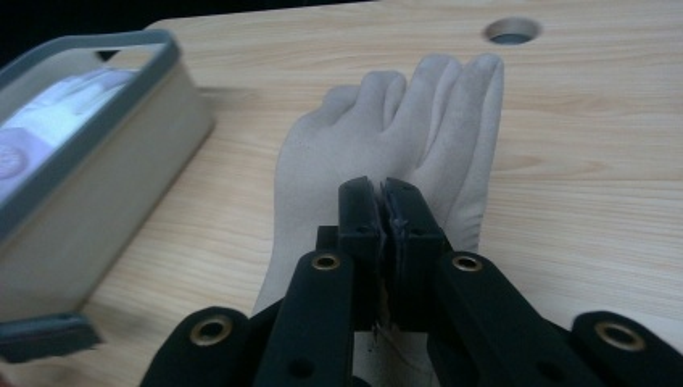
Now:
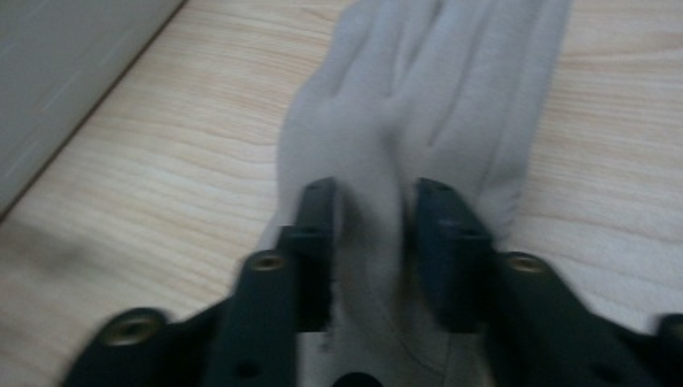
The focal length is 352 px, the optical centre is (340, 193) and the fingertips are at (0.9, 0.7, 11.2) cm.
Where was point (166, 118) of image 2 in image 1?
[200, 222]
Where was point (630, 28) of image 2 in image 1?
[503, 152]
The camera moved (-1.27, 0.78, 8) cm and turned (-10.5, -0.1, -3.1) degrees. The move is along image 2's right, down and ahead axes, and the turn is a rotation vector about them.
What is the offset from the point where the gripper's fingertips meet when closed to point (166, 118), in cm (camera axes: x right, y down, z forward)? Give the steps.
Match in image 1: (200, 222)
Lens distortion: small
Corrected for the turn = (200, 222) rotated by (10.5, 0.1, 3.1) degrees = (201, 150)
Shift in x = 201 - 166 = 35 px
Pixels from centre = 201 - 340 = -139 px
Depth = (focal length · move right - pixels from centre · move ahead) / shift = (352 · (-1.27) - (-139) · 8) / 35 = (-447.04 - (-1112)) / 35 = 664.96 / 35 = 19.0 cm
Right of the camera = (x - centre x) · depth / focal length = (166 - 340) · 19.0 / 352 = -9.4 cm
Down from the camera = (y - centre y) · depth / focal length = (118 - 193) · 19.0 / 352 = -4.0 cm
Offset = (right, down, depth) - fingertips = (-9.4, -4.0, 19.0) - (0.9, 0.7, 11.2) = (-10.3, -4.7, 7.8) cm
Between the fingers? no
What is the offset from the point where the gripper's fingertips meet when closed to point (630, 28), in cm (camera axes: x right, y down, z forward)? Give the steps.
Match in image 1: (503, 152)
Lens distortion: small
Corrected for the turn = (503, 152) rotated by (10.5, 0.1, 3.1) degrees = (514, 94)
Shift in x = 514 - 630 = -116 px
Pixels from centre = 514 - 340 = 174 px
Depth = (focal length · move right - pixels from centre · move ahead) / shift = (352 · (-1.27) - 174 · 8) / (-116) = (-447.04 - 1392) / (-116) = -1839.04 / (-116) = 15.9 cm
Right of the camera = (x - centre x) · depth / focal length = (630 - 340) · 15.9 / 352 = 13.1 cm
Down from the camera = (y - centre y) · depth / focal length = (28 - 193) · 15.9 / 352 = -7.5 cm
Offset = (right, down, depth) - fingertips = (13.1, -7.5, 15.9) - (0.9, 0.7, 11.2) = (12.2, -8.2, 4.7) cm
Between the fingers? no
